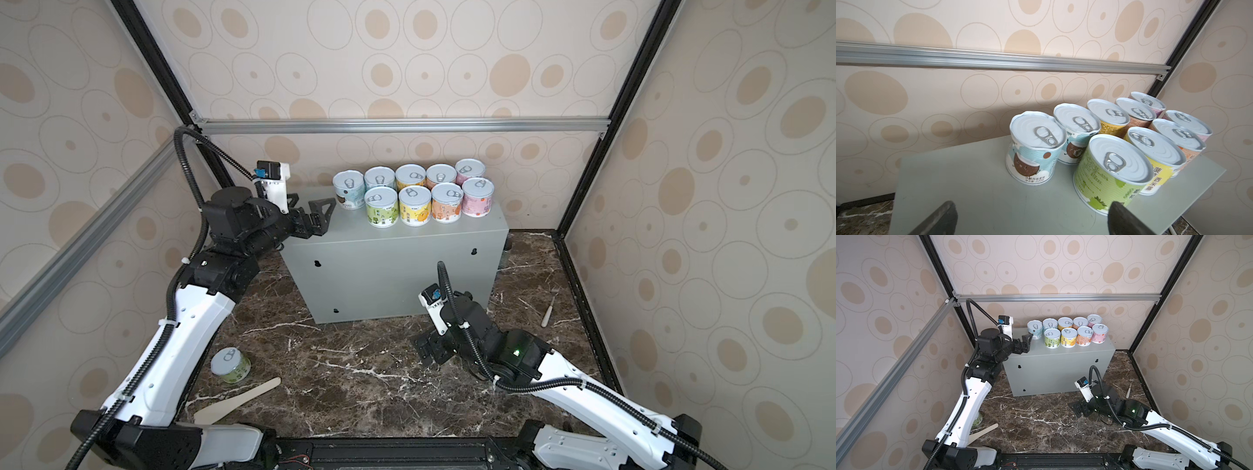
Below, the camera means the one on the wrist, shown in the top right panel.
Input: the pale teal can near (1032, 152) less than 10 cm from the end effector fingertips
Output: yes
